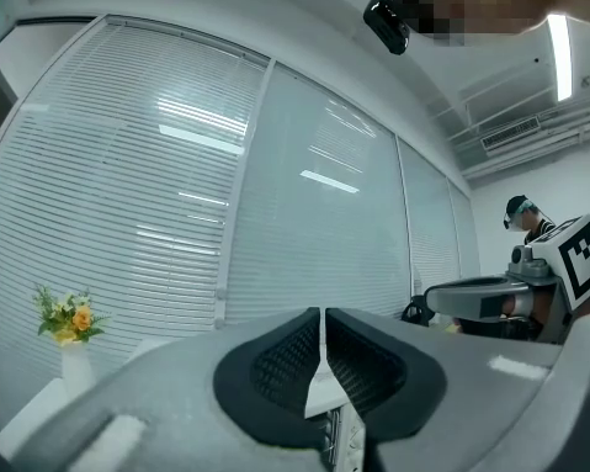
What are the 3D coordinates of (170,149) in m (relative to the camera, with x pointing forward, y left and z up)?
(0.584, 0.463, 0.303)

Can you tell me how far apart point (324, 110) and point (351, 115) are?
0.239 m

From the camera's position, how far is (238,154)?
2.272ft

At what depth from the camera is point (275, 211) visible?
2.360ft

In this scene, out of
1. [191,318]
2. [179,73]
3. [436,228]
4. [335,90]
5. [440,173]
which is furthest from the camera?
[440,173]

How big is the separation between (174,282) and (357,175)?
973mm

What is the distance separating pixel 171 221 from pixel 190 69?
73.4 centimetres

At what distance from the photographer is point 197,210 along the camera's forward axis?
23.77 inches

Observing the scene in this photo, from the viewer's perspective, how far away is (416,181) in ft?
4.224

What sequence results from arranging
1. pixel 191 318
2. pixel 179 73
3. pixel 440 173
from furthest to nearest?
pixel 440 173 → pixel 179 73 → pixel 191 318

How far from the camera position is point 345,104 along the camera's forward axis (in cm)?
104.3

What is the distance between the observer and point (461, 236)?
64.65 inches

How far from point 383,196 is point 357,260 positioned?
18.53 inches

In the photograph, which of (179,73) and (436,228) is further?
(436,228)

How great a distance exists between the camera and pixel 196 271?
57.5 centimetres

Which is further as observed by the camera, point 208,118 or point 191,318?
point 208,118

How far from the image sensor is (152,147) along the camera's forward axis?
0.554 m

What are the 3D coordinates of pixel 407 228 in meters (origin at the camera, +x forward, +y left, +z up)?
(1.101, -0.742, 0.040)

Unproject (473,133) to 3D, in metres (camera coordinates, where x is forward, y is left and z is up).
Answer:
(1.801, -2.669, 1.522)

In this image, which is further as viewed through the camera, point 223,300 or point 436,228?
point 436,228

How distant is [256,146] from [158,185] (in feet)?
1.330

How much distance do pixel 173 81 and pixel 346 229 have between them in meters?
1.057

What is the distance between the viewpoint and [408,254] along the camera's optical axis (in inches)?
41.90
